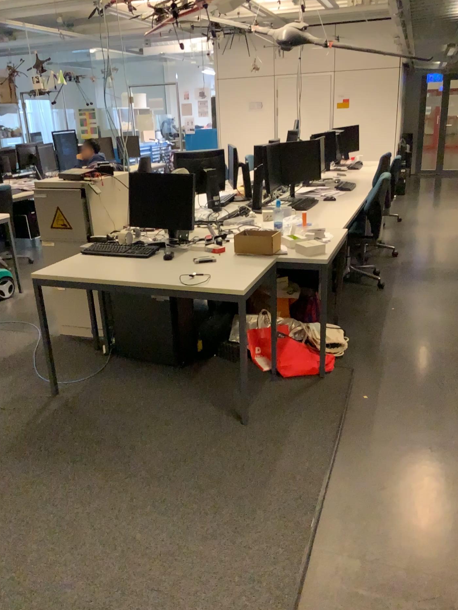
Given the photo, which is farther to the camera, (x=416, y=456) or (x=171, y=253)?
(x=171, y=253)

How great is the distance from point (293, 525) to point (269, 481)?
264 millimetres

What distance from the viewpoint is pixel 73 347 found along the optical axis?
3595 mm

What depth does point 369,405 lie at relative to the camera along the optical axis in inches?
109

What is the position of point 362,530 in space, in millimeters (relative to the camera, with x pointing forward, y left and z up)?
(1948, -496, -837)

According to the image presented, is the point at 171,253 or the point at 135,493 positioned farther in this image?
the point at 171,253

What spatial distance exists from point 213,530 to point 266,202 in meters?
2.81

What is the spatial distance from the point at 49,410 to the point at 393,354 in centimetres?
210

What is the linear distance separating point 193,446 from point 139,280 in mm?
847

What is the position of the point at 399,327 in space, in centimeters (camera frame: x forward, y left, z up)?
(372, -121, -16)

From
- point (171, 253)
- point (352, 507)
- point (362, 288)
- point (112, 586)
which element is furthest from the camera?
point (362, 288)

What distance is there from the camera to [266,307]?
3.06 metres

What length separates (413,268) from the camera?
16.3 feet

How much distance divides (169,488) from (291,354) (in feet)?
4.17

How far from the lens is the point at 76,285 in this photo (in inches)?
106

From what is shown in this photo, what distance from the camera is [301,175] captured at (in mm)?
4661

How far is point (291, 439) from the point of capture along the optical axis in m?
2.50

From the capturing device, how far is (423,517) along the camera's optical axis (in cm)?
199

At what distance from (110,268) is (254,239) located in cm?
84

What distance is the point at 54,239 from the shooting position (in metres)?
3.51

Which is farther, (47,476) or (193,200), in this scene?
(193,200)

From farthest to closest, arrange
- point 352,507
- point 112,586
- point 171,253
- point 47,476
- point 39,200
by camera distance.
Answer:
1. point 39,200
2. point 171,253
3. point 47,476
4. point 352,507
5. point 112,586

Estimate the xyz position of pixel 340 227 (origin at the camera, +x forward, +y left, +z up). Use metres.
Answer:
(3.61, -0.77, 0.54)
